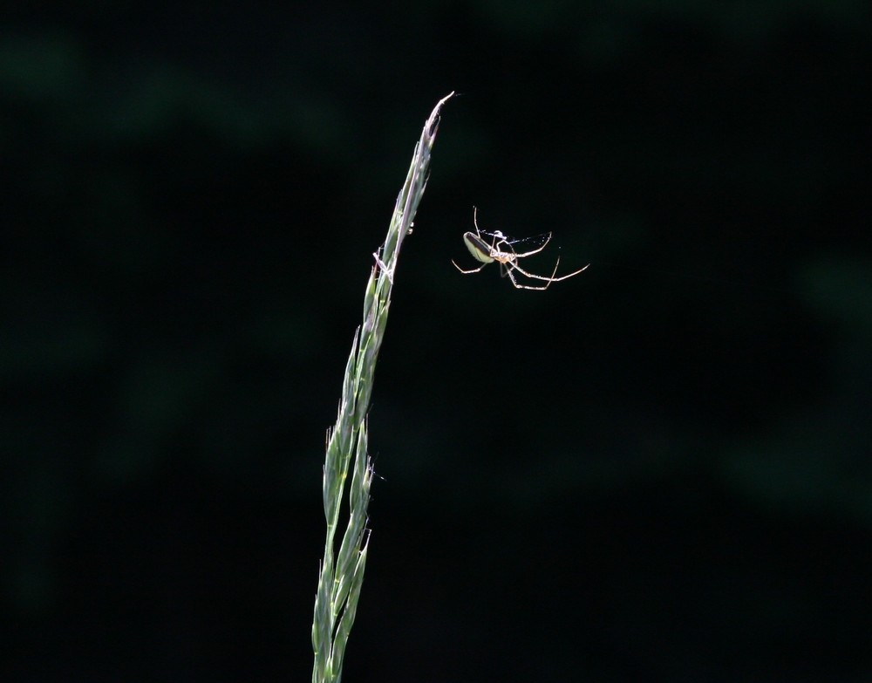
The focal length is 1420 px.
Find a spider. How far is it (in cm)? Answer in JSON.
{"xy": [507, 256], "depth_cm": 25.3}
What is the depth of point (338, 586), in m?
0.178
